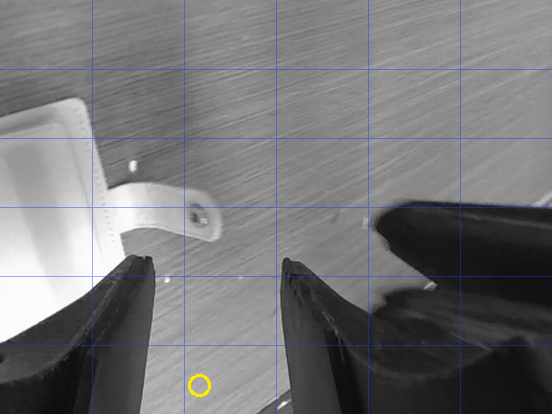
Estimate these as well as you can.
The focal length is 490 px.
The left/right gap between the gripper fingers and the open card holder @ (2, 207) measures 3.1 inches left.
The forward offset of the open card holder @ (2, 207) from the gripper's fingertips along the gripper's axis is 1.3 inches.
